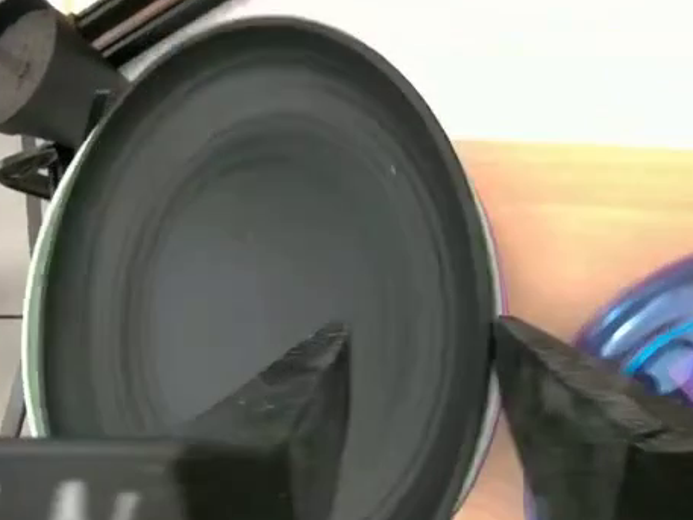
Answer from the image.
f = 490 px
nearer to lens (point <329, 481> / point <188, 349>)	point <329, 481>
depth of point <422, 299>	16.2 cm
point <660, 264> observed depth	15.8 cm
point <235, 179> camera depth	20.6 cm
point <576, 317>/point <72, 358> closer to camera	point <576, 317>
